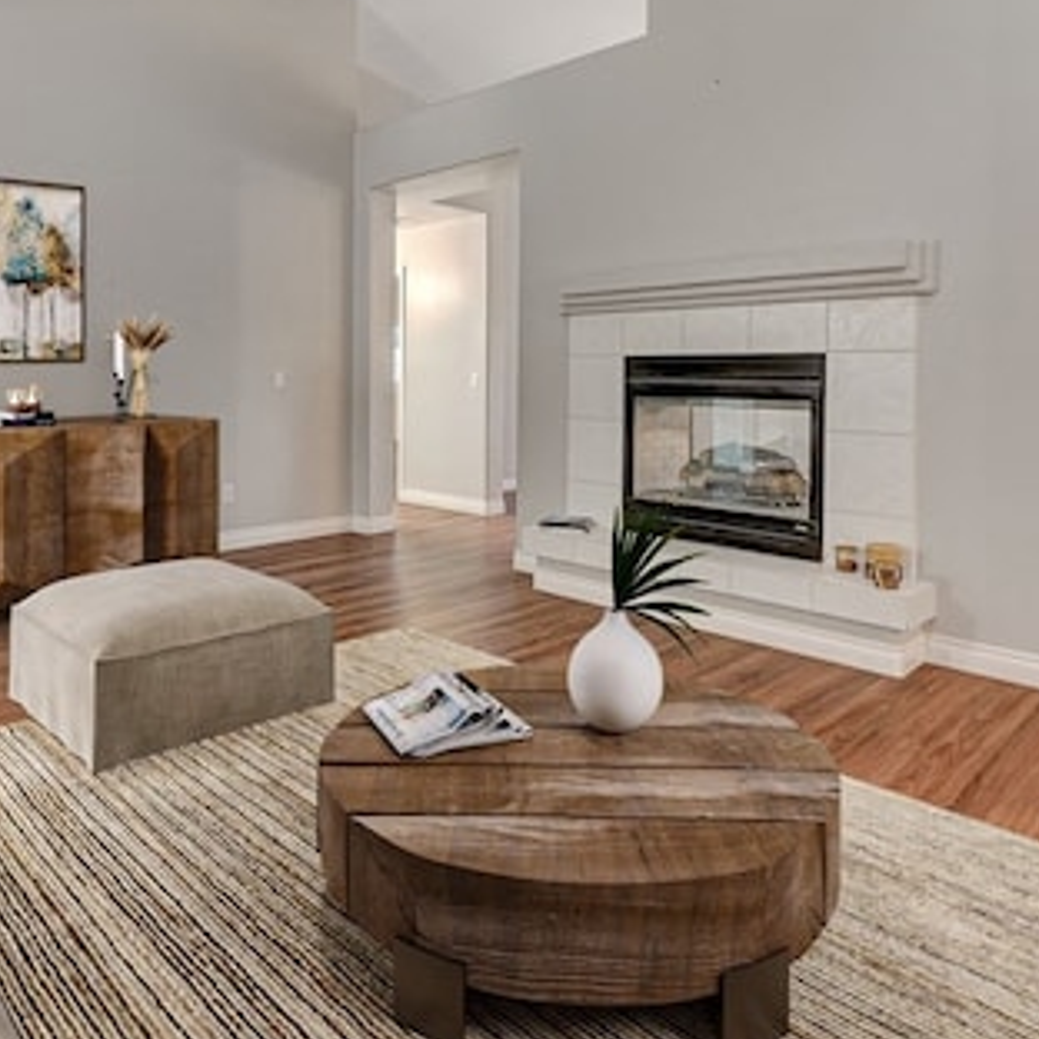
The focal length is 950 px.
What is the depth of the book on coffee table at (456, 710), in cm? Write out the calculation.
Edges: (361, 706), (531, 733)
Physical size ≈ 36.2 cm
Size in pixels = √((531 - 361)² + (733 - 706)²) = 172 px
Depth = focal length · physical size / size in pixels = 950 · 36.2 / 172 = 199.9 cm
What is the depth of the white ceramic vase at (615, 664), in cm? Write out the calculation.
Edges: (615, 610), (615, 733)
Physical size ≈ 25.7 cm
Size in pixels = 733 - 610 = 123 px
Depth = focal length · physical size / size in pixels = 950 · 25.7 / 123 = 198.5 cm
